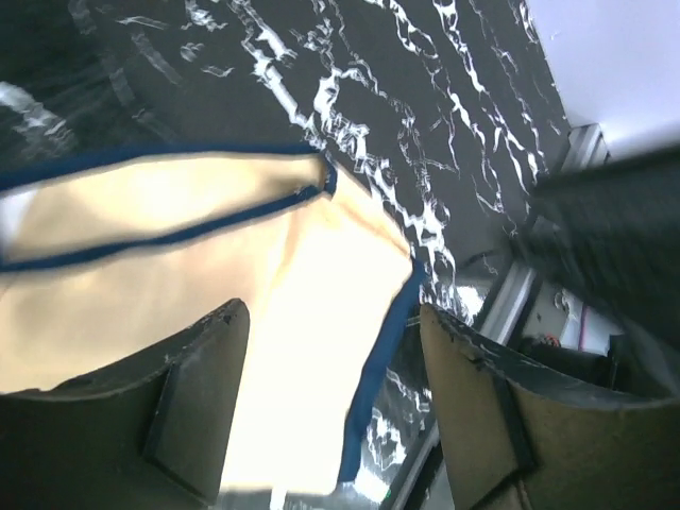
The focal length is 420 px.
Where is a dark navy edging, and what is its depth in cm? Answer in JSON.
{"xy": [357, 420], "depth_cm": 23.5}
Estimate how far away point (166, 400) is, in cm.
7.8
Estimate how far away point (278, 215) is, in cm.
21.0
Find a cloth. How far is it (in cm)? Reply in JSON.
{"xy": [131, 241], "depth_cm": 16.8}
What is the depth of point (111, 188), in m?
0.164
